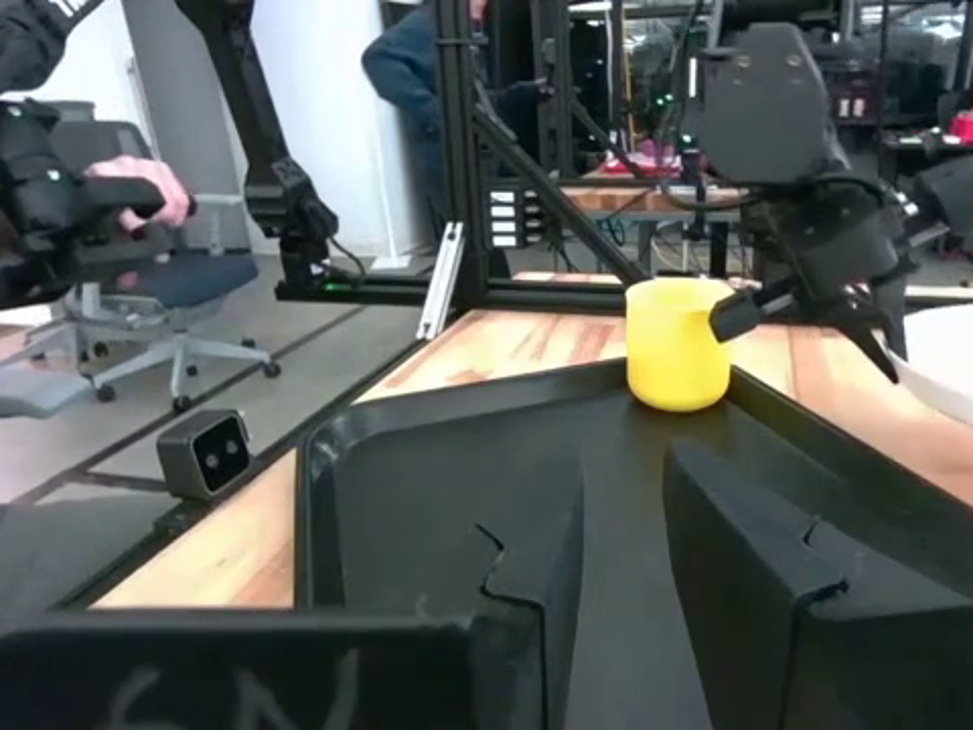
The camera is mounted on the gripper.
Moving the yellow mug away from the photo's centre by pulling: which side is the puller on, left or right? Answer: Right
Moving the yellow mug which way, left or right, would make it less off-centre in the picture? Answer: Left
